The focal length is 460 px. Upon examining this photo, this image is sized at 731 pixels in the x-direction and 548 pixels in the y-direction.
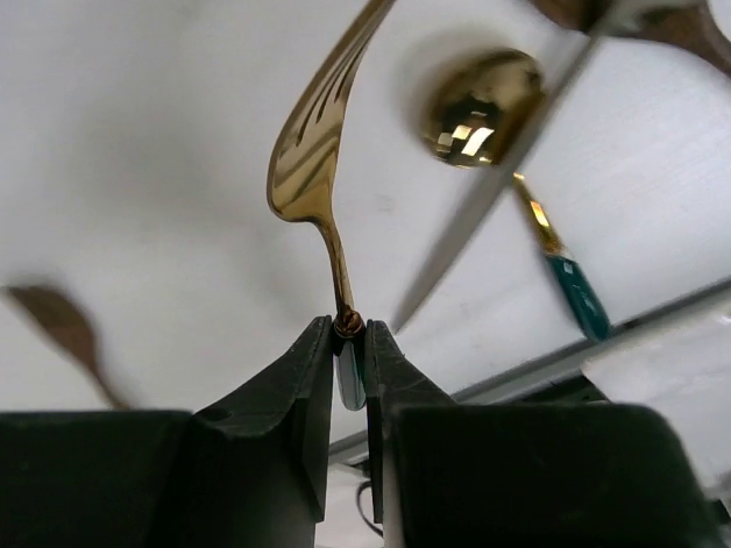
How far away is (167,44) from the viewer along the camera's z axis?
131mm

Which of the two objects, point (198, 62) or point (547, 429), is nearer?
point (547, 429)

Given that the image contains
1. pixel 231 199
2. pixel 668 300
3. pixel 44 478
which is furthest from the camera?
pixel 668 300

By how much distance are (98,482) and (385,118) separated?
14.1 cm

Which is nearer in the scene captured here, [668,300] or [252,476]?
[252,476]

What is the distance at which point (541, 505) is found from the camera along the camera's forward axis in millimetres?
29

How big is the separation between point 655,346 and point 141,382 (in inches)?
12.13

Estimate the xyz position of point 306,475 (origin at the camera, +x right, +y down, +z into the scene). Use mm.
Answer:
(-11, 36, 81)

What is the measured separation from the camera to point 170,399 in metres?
0.283

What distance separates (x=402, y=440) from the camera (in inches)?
1.38

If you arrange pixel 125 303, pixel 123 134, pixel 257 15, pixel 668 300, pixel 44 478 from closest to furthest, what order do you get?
pixel 44 478 < pixel 257 15 < pixel 123 134 < pixel 125 303 < pixel 668 300

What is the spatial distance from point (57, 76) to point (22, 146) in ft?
0.105

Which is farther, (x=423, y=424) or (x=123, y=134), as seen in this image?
(x=123, y=134)

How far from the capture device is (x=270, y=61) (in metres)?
0.136

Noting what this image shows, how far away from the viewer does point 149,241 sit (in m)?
0.186

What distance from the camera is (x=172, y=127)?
150 mm

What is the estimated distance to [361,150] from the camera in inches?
6.35

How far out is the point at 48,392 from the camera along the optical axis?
267 millimetres

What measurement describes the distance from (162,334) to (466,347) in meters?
0.165

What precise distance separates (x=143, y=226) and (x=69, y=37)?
71 mm

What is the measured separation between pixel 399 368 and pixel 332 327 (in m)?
0.043

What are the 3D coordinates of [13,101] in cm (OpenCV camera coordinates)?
(-10.9, -5.3, 14.0)

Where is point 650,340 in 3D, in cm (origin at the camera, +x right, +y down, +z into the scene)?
(16.9, 3.9, 26.7)
